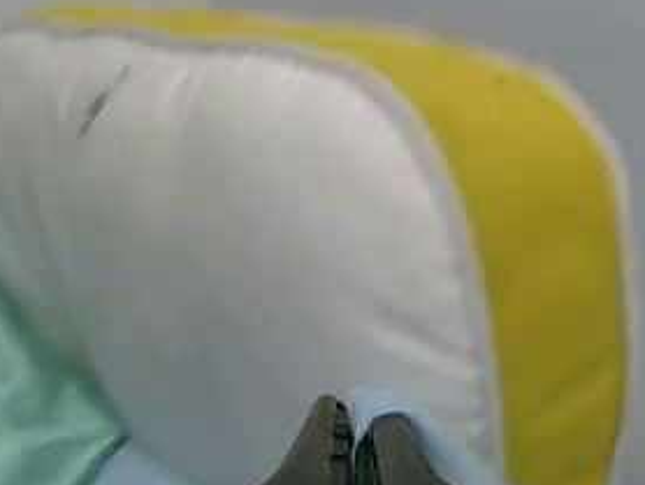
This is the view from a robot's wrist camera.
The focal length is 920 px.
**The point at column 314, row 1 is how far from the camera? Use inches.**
33.8

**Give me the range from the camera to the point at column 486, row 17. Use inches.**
27.9

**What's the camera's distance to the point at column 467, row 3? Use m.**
0.715

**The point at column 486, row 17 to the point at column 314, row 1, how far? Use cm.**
20.8

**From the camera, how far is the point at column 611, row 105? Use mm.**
654

